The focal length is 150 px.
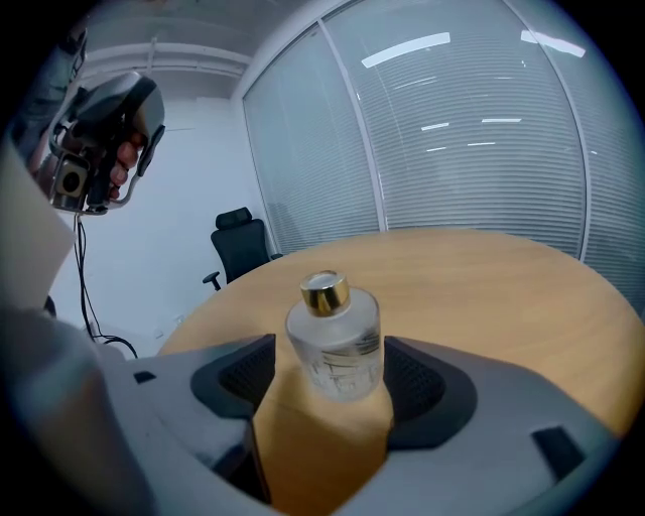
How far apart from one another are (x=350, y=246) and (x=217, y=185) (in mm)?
1485

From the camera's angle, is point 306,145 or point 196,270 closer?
point 306,145

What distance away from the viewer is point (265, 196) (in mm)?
1323

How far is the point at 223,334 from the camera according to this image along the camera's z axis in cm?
21.1

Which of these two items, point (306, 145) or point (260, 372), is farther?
point (306, 145)

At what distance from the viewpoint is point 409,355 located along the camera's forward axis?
0.061m

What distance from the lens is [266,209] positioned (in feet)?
4.530

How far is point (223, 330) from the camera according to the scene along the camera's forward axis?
221 millimetres

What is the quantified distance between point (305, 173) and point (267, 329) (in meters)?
1.040

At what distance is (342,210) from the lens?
3.016ft

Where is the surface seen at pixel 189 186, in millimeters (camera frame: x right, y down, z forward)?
(-1252, -692, 1055)

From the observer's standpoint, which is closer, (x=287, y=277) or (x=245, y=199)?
(x=287, y=277)

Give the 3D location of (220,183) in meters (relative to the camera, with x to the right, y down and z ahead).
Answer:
(-1.038, -0.770, 1.242)

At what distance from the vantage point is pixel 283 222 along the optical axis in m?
1.302

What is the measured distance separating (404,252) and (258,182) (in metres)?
1.451

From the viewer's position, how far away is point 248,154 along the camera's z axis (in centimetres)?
123.3

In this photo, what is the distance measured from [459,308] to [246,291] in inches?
17.31

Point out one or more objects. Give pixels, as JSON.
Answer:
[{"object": "bottle", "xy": [335, 343]}]
